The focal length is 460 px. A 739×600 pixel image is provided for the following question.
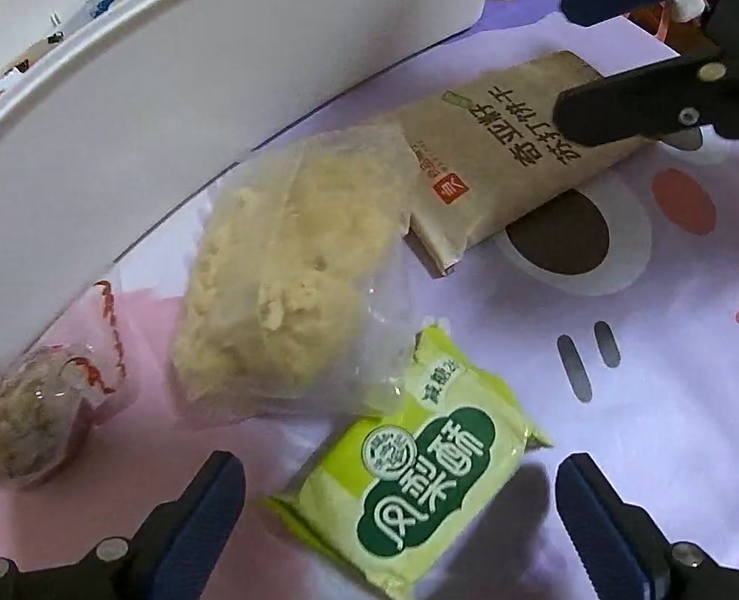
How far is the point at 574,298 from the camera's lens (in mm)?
138

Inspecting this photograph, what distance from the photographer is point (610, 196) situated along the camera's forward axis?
0.506 feet

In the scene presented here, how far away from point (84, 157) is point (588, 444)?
0.173m

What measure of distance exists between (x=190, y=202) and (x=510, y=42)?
0.556 ft

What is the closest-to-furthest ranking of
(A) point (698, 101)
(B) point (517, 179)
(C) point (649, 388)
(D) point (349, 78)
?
1. (A) point (698, 101)
2. (C) point (649, 388)
3. (B) point (517, 179)
4. (D) point (349, 78)

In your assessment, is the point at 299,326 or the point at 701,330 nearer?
the point at 299,326

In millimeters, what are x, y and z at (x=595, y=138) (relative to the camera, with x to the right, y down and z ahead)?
(61, -46, 109)

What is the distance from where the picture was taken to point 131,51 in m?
0.098

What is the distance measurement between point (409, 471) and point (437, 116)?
0.396 ft

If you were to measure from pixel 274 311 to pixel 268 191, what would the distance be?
0.144 feet

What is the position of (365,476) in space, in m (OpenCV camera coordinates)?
(-0.001, 0.043, 0.105)

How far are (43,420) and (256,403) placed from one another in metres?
0.070

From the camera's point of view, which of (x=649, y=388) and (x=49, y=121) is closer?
(x=49, y=121)

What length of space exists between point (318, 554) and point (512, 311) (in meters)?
0.094

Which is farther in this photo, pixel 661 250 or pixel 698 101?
pixel 661 250

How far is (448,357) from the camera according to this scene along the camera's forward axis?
117 mm

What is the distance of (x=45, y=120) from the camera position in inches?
3.62

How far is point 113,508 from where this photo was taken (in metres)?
0.120

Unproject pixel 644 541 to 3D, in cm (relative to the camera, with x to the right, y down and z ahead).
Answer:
(5.3, 4.5, 6.6)

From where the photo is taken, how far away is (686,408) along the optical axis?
0.120m

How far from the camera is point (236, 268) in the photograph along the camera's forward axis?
0.391 feet

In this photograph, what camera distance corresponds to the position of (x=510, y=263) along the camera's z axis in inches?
5.70

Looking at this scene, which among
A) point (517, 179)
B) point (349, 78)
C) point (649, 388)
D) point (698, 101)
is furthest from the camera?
point (349, 78)
